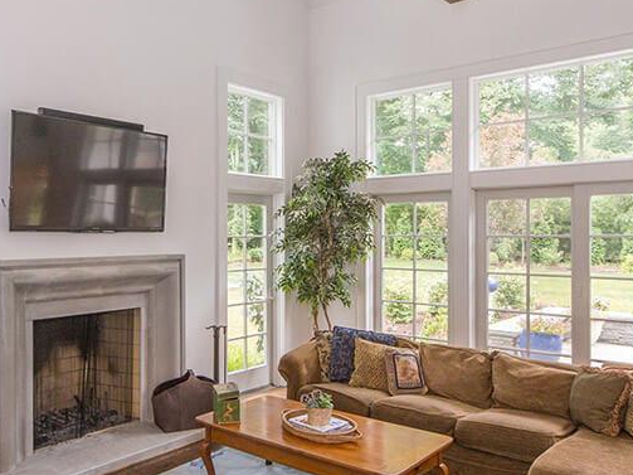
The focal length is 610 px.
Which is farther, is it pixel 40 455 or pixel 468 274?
pixel 468 274

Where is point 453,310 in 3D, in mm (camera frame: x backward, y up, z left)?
(-5483, -618, -1095)

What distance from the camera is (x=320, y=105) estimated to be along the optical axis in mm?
6198

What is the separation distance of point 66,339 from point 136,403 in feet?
2.58

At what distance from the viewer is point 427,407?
4.03 metres

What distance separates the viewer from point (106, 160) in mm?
3915

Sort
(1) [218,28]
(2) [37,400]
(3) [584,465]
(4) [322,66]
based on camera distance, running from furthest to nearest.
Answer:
(4) [322,66]
(1) [218,28]
(2) [37,400]
(3) [584,465]

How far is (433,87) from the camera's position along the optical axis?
18.6 feet

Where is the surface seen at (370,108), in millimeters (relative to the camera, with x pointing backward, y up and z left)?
(-6011, 1215, -457)

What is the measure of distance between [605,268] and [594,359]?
26.8 inches

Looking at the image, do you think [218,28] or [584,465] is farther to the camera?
[218,28]

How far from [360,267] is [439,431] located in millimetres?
2276

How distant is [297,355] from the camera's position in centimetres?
453

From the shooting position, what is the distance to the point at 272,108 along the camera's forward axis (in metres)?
5.92

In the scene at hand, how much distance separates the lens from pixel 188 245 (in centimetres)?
480

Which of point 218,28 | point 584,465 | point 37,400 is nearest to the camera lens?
point 584,465

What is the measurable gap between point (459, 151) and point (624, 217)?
1.27m

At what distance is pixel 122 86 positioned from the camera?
13.8 feet

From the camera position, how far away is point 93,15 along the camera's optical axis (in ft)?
13.1

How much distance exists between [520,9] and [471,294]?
2.29 metres

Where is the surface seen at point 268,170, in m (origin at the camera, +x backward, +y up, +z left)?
(-5.89, 0.64, 0.49)

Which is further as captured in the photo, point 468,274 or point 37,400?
point 468,274

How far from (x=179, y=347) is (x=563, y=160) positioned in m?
3.27
